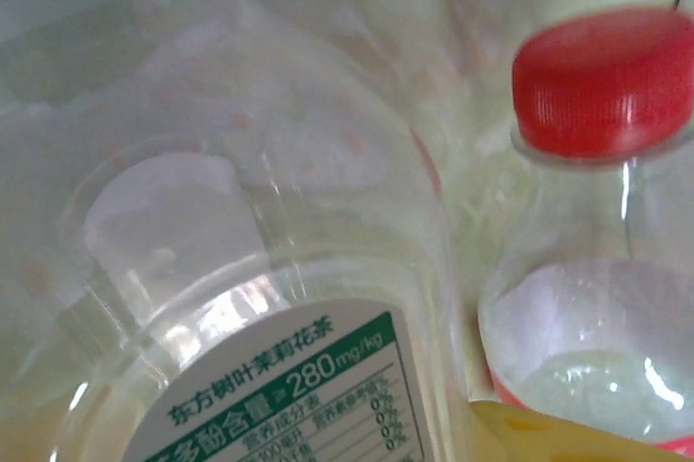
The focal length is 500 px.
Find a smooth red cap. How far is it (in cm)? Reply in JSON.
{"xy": [602, 81], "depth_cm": 8.1}
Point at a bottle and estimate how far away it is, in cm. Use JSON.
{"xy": [171, 291], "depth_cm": 10.3}
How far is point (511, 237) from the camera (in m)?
0.148
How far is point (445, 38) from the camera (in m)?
0.113
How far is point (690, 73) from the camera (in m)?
0.080
